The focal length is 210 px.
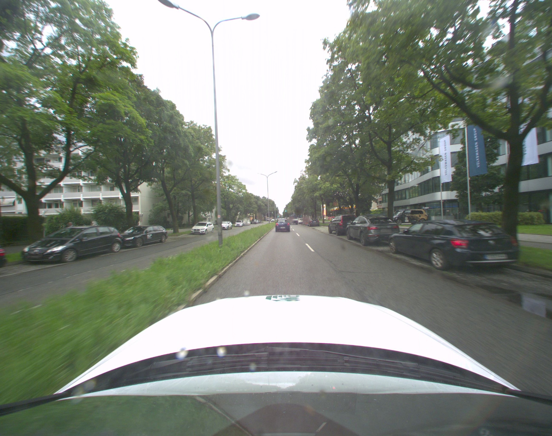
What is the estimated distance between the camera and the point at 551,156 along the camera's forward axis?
1956 centimetres

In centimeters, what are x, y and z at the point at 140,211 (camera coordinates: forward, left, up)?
(3588, 2420, 94)

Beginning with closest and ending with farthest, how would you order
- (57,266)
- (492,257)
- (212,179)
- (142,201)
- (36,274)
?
(492,257)
(36,274)
(57,266)
(212,179)
(142,201)

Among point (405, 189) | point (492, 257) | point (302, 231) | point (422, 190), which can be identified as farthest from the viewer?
point (422, 190)

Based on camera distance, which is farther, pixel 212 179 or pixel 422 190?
pixel 422 190

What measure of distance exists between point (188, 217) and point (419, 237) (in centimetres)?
5133

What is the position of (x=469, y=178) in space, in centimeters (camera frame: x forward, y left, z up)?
(2153, -1980, 395)

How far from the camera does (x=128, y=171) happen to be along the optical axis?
20848 mm

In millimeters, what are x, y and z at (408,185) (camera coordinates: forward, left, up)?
(41300, -25801, 6242)

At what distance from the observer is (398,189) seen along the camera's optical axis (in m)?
45.2

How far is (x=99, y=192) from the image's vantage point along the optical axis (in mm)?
36012

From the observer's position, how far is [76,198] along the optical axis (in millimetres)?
36153

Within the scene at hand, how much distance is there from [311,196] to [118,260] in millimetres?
35498

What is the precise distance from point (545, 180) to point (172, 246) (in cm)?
3337

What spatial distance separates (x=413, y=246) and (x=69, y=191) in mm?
52706

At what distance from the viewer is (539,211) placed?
63.7 ft

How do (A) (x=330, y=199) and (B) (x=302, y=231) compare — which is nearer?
(B) (x=302, y=231)

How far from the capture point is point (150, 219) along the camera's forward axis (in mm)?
36587

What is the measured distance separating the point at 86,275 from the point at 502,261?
39.0 ft

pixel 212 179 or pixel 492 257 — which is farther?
pixel 212 179

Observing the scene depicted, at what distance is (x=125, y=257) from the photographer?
391 inches

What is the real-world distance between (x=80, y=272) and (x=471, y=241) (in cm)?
1193

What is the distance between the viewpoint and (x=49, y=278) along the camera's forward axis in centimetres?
638
